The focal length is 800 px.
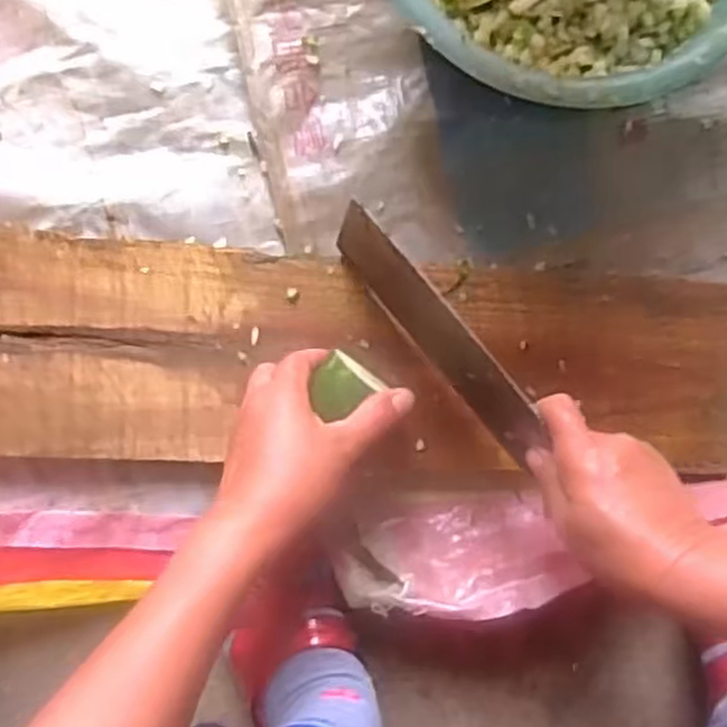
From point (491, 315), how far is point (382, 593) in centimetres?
20.4

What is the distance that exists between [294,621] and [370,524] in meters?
0.087

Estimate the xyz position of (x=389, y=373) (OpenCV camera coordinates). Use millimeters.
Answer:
(19, 8, 554)

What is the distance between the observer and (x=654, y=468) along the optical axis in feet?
1.408

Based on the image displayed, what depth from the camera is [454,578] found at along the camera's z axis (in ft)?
1.791

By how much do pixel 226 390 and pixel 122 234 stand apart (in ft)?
0.440

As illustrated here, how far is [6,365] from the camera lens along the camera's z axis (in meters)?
0.567

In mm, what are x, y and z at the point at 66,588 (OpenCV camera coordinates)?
(-209, 161, 574)

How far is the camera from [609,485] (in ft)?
1.363

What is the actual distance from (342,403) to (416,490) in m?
0.122

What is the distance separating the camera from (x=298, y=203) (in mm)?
566

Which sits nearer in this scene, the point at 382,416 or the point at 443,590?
the point at 382,416

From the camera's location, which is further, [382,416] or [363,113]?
[363,113]

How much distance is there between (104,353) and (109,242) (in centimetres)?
7.7

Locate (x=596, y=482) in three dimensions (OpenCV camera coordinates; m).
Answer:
(0.124, 0.064, 0.416)

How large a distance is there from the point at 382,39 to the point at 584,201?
0.182m

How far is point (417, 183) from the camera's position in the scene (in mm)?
571

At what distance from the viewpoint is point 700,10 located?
501 mm

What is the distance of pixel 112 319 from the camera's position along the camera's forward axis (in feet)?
1.836

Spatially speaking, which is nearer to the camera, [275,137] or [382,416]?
[382,416]

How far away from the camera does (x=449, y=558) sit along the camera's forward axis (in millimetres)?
556
